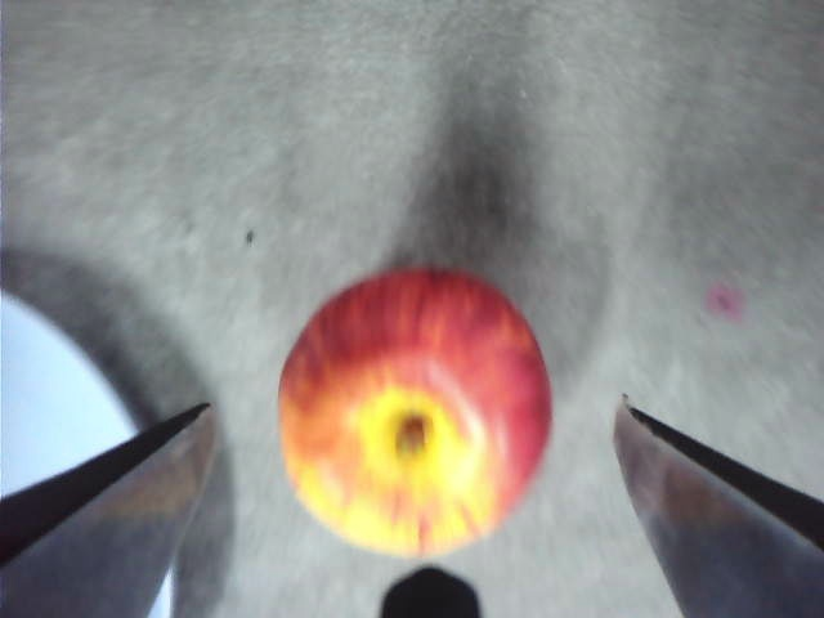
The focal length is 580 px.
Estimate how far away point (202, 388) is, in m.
0.22
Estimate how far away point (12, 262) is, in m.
0.23
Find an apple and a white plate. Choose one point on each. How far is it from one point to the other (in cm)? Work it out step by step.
Apple: at (416, 406), depth ≈ 14.0 cm
White plate: at (46, 421), depth ≈ 23.4 cm
Difference in the image plane ≈ 15.1 cm
Depth difference = 23.4 − 14.0 = 9.4 cm
Straight-line distance = √(difference in the image plane² + depth difference²) = √(15.1² + 9.4²) = 17.8 cm
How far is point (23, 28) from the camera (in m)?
0.22
